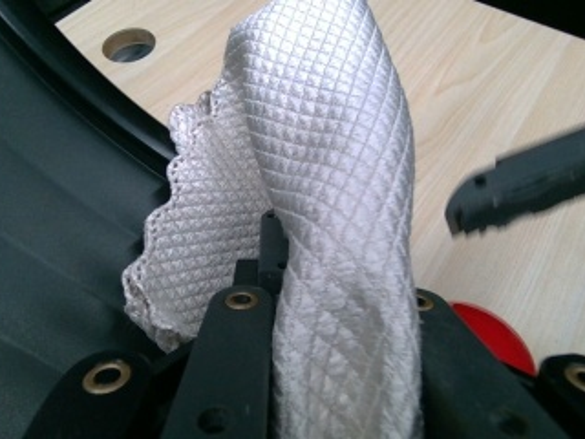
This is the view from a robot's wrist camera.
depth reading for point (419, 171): 29.7 centimetres
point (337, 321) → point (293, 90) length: 4.9 centimetres
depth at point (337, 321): 6.8 centimetres
